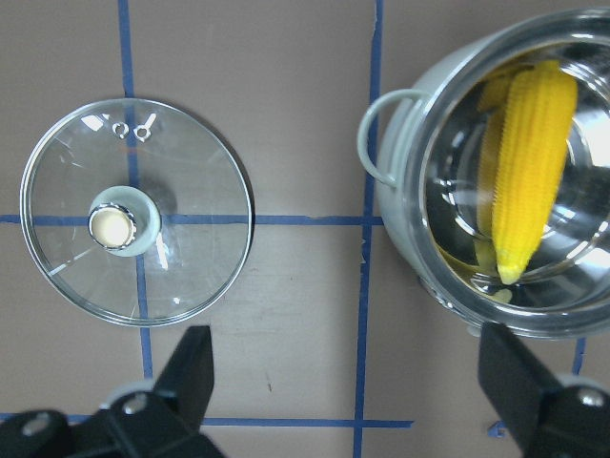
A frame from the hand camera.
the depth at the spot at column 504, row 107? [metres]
About 0.374 m
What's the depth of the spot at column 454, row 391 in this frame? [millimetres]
About 498 mm
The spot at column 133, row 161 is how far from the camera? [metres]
About 0.447 m
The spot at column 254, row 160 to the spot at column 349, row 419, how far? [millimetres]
About 308 mm
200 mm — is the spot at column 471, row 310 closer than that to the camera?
No
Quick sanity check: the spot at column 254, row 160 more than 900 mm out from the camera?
No
